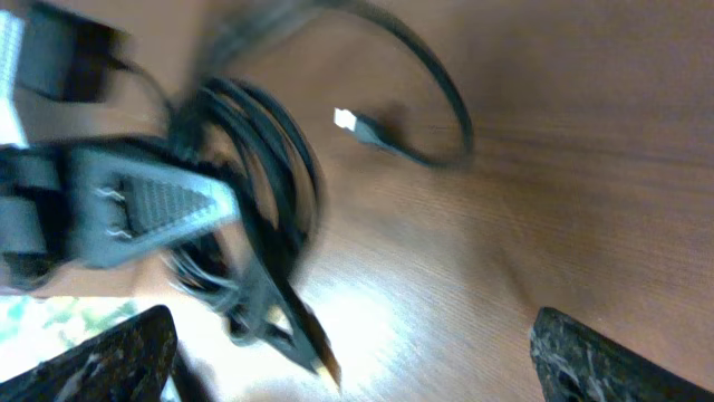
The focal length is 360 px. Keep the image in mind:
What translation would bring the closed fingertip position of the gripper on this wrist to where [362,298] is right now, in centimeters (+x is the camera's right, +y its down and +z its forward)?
(0.6, 4.0, 17.9)

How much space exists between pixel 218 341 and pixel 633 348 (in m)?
0.427

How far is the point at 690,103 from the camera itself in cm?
15.1

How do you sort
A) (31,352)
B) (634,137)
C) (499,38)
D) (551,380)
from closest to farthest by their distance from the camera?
(551,380) < (634,137) < (499,38) < (31,352)

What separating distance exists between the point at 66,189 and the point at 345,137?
0.208 m

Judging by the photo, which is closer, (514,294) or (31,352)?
(514,294)

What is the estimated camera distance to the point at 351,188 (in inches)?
12.08

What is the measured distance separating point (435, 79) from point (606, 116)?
0.380ft

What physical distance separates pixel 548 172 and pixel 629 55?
2.54 inches

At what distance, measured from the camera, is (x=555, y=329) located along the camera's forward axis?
0.085m

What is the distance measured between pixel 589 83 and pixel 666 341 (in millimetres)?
121

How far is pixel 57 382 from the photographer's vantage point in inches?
2.36

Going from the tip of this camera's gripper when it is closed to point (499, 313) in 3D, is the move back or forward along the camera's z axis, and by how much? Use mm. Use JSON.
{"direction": "forward", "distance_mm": 100}

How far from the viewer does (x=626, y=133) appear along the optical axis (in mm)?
166

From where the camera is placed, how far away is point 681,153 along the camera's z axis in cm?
15.0

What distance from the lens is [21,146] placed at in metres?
0.168

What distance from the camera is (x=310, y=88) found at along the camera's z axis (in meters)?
0.390

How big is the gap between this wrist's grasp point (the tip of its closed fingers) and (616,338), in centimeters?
13.0

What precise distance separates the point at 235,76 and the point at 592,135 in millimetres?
526

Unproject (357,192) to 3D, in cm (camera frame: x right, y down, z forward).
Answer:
(0.3, -0.6, 30.1)

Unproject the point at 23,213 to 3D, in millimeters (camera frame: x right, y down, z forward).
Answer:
(-151, 7, 164)

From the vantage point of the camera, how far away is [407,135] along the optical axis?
270mm

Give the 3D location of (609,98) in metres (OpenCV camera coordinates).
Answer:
(0.123, -0.049, 0.173)

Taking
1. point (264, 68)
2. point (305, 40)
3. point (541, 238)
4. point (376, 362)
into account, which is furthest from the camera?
point (264, 68)

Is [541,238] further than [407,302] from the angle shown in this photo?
No

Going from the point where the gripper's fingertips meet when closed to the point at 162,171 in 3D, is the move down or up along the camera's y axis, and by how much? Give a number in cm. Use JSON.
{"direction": "up", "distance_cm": 4.8}

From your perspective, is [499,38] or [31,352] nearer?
[499,38]
